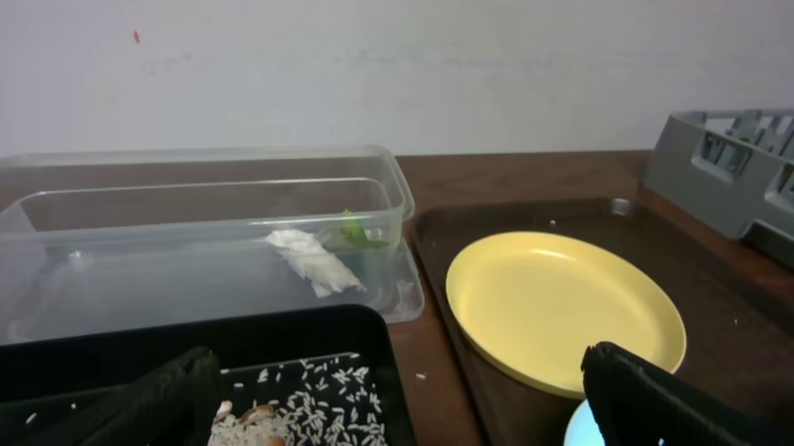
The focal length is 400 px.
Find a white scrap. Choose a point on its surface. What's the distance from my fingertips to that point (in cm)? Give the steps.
Where the fingertips would meet: pixel (396, 366), depth ≈ 9.5 cm
White scrap: pixel (315, 264), depth ≈ 29.3 cm
Ahead = object depth - fingertip depth = 29.3 - 9.5 = 19.8 cm
Right of the fingertips ≈ -6.0 cm
Down from the fingertips ≈ -0.4 cm
Straight-line distance = sqrt(ahead^2 + right^2 + down^2) = sqrt(19.8^2 + (-6.0)^2 + (-0.4)^2) = 20.7 cm
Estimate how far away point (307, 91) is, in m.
0.548
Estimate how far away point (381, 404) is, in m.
0.259
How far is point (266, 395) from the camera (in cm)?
26.1
